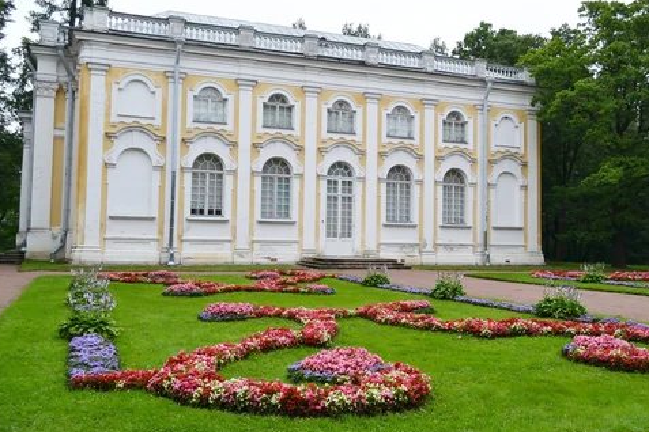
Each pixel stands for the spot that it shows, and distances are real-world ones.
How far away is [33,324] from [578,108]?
25.1 metres

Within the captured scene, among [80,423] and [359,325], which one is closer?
[80,423]

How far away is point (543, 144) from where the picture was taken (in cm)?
3538

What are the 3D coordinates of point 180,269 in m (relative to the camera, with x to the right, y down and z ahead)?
(-5.04, 1.87, 22.75)

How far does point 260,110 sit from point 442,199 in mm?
9330

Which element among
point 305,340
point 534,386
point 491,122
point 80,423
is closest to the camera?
point 80,423

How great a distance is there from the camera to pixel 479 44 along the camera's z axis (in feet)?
125

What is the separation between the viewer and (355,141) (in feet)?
92.5

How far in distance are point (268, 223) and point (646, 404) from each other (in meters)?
20.9

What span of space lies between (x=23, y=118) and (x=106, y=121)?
24.1 feet

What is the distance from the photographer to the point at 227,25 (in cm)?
3100

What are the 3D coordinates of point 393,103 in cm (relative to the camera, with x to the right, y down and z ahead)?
(310, -502, 2895)

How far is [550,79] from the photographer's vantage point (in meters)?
30.2

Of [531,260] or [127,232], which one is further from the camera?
[531,260]

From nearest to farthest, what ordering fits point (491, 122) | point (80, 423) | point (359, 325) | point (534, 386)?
point (80, 423)
point (534, 386)
point (359, 325)
point (491, 122)

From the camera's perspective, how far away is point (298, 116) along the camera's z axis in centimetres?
2740

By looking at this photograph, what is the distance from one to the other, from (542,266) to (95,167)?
1980 centimetres

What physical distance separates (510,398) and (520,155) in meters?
26.2

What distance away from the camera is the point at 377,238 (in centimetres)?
2833

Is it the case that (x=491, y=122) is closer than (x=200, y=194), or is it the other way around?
(x=200, y=194)

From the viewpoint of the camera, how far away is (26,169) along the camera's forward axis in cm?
2854

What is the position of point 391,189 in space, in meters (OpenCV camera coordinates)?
(2.96, -1.18, 28.92)

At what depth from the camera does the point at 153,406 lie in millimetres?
5983
